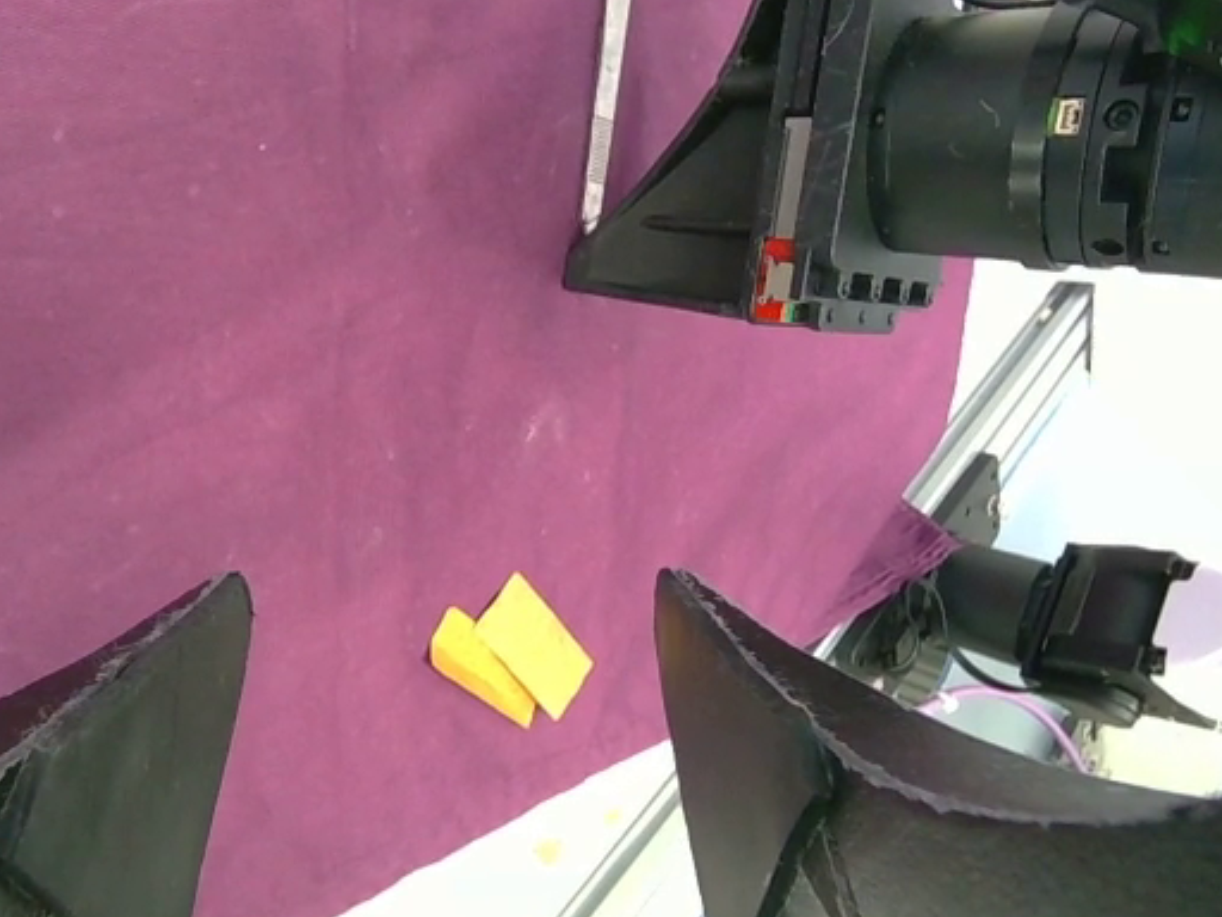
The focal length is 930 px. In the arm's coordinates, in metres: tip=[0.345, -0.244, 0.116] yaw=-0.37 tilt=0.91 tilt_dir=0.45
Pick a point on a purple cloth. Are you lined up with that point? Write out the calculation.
Purple cloth: pixel (151, 168)
Going straight down, the gripper lands at: (182, 455)
Error right in the image ~ -0.003 m
Error up in the image ~ 0.065 m
Image right, in the arm's axes = (cos(yaw), sin(yaw)) = (cos(-0.37), sin(-0.37)) = (0.932, -0.362)
Image up, in the arm's axes = (-sin(yaw), cos(yaw)) = (0.362, 0.932)
Move = error right * image right + error up * image up = -0.003 * (0.932, -0.362) + 0.065 * (0.362, 0.932) = (0.021, 0.062) m
Goal = tip + move = (0.345, -0.244) + (0.021, 0.062) = (0.366, -0.182) m
Length of the move = sqrt(0.021**2 + 0.062**2) = 0.065 m
Lined up (within 0.02 m)? 0.065 >= 0.02, so no
